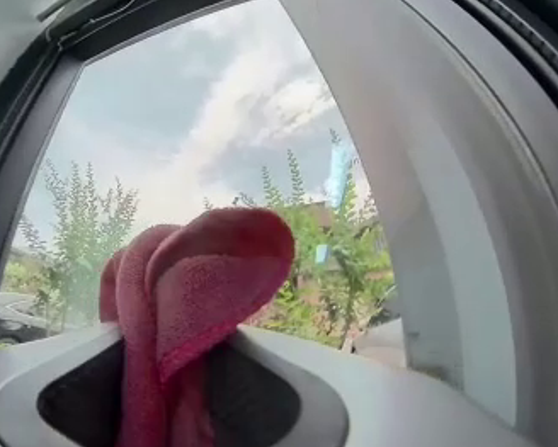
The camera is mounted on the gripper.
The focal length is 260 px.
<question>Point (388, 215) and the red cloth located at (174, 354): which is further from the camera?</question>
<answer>point (388, 215)</answer>
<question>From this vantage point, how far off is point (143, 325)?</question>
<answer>0.077m</answer>
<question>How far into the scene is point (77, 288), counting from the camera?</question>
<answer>2.482m</answer>
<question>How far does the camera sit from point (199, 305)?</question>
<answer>0.078m</answer>
